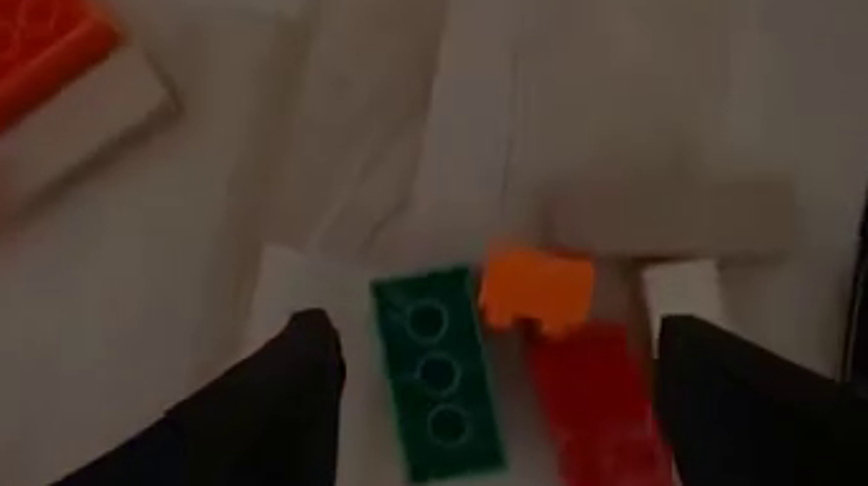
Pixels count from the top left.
If the camera were pointing due south, would the green brick at (436, 370) be east or west of the orange brick at (29, 31)? Answer: west
In pixel coordinates where y counts downward from the top row, which of the green brick at (436, 370) or the wooden block at (113, 103) has the smaller y value? Answer: the wooden block
Which half of a mirrored copy of this photo contains the wooden block at (113, 103), right or left? Answer: right
Which side of the orange brick at (29, 31), left or right in the image, would need padding to protect it from a sideways knock against the green brick at (436, 370)? Answer: right
Which side border of the image, right or left, has more space between it and the wooden block at (113, 103)? Answer: right
